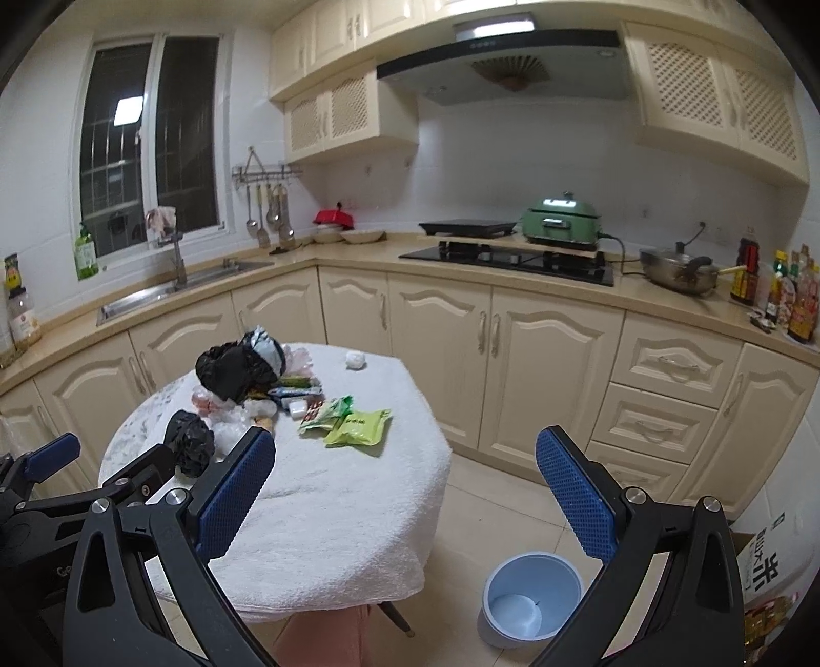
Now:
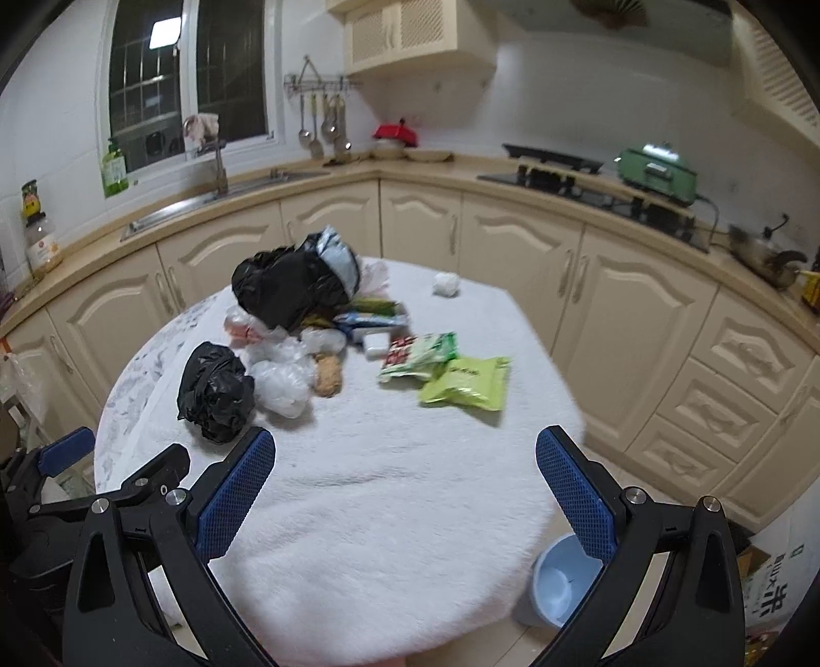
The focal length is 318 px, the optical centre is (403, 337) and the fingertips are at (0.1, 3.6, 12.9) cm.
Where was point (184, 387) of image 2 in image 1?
[167, 439]
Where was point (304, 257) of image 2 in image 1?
[243, 349]
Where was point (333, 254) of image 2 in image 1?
[263, 347]
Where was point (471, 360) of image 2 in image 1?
[361, 414]
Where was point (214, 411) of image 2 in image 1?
[189, 451]
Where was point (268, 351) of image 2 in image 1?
[223, 416]
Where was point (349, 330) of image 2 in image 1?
[279, 400]
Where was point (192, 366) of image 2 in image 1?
[172, 426]
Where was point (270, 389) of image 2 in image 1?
[224, 439]
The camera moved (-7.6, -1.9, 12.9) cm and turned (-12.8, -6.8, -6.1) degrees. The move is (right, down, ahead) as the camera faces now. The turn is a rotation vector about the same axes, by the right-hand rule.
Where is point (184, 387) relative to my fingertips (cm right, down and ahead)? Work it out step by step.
Same point in image 1: (167, 439)
Lens distortion: too large to triangulate
Estimated depth ≈ 22.4 cm
Right of the camera ≈ -18.8 cm
Down from the camera ≈ 4.3 cm
From the fingertips = (right, down, depth) − fingertips = (-18.8, 4.3, 22.4) − (0.1, 3.6, 12.9) = (-18.9, 0.7, 9.5) cm
Would closing now pinch that exact spot? no
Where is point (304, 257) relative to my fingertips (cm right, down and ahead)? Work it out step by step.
Same point in image 1: (243, 349)
Lens distortion: too large to triangulate
Estimated depth ≈ 30.0 cm
Right of the camera ≈ -9.9 cm
Down from the camera ≈ -8.0 cm
From the fingertips = (right, down, depth) − fingertips = (-9.9, -8.0, 30.0) − (0.1, 3.6, 12.9) = (-10.0, -11.6, 17.1) cm
Would closing now pinch that exact spot? no
